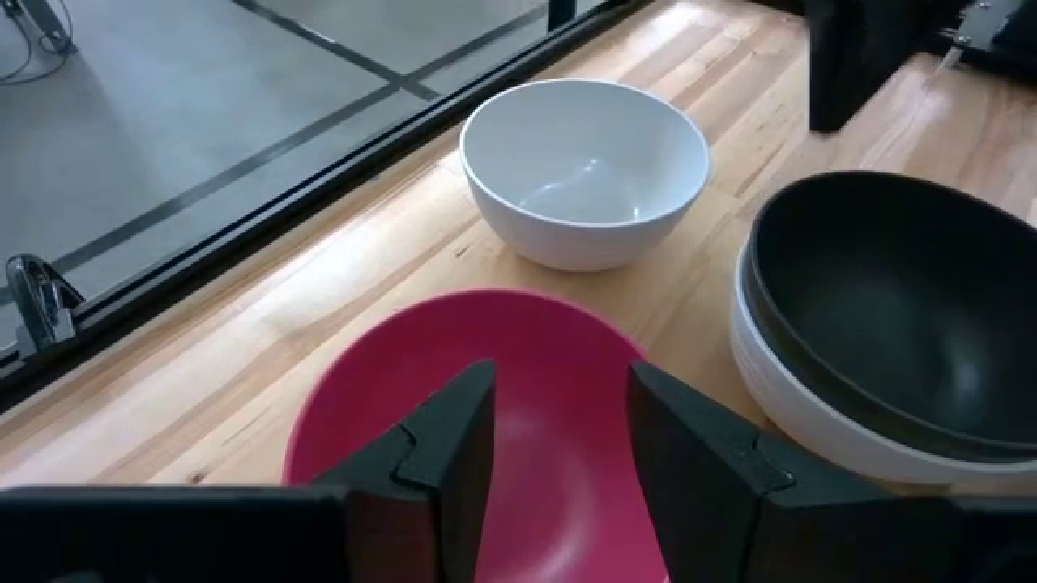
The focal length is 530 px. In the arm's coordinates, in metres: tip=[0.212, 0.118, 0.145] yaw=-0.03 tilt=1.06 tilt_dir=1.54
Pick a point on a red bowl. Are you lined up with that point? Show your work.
Red bowl: pixel (567, 527)
Where the gripper would land if lowered straight down: (543, 581)
Gap right in the picture ≈ 0.011 m
Gap up in the picture ≈ 0.020 m
Picture right, in the arm's axes = (cos(yaw), sin(yaw)) = (cos(-0.03), sin(-0.03)) = (1.000, -0.030)
Picture up, in the arm's axes = (-sin(yaw), cos(yaw)) = (0.030, 1.000)
Move = gap right * picture right + gap up * picture up = 0.011 * (1.000, -0.030) + 0.020 * (0.030, 1.000) = (0.012, 0.020) m
Goal = tip + move = (0.212, 0.118) + (0.012, 0.020) = (0.224, 0.138) m
Length of the move = sqrt(0.012^2 + 0.020^2) = 0.023 m
Lined up (within 0.02 m)? 0.023 >= 0.02, so no
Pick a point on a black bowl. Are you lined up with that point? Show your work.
Black bowl: pixel (891, 274)
Where the gripper would land if lowered straight down: (543, 581)
Gap right in the picture ≈ 0.191 m
Gap up in the picture ≈ 0.137 m
Picture right, in the arm's axes = (cos(yaw), sin(yaw)) = (cos(-0.03), sin(-0.03)) = (1.000, -0.030)
Picture up, in the arm's axes = (-sin(yaw), cos(yaw)) = (0.030, 1.000)
Move = gap right * picture right + gap up * picture up = 0.191 * (1.000, -0.030) + 0.137 * (0.030, 1.000) = (0.195, 0.131) m
Goal = tip + move = (0.212, 0.118) + (0.195, 0.131) = (0.407, 0.249) m
Length of the move = sqrt(0.195^2 + 0.131^2) = 0.235 m
Lined up (within 0.02 m)? 0.235 >= 0.02, so no
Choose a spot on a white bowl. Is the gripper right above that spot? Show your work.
White bowl: pixel (585, 154)
Where the gripper would land if lowered straight down: (543, 581)
Gap right in the picture ≈ 0.038 m
Gap up in the picture ≈ 0.276 m
Picture right, in the arm's axes = (cos(yaw), sin(yaw)) = (cos(-0.03), sin(-0.03)) = (1.000, -0.030)
Picture up, in the arm's axes = (-sin(yaw), cos(yaw)) = (0.030, 1.000)
Move = gap right * picture right + gap up * picture up = 0.038 * (1.000, -0.030) + 0.276 * (0.030, 1.000) = (0.046, 0.275) m
Goal = tip + move = (0.212, 0.118) + (0.046, 0.275) = (0.258, 0.393) m
Length of the move = sqrt(0.046^2 + 0.275^2) = 0.279 m
Lined up (within 0.02 m)? 0.279 >= 0.02, so no
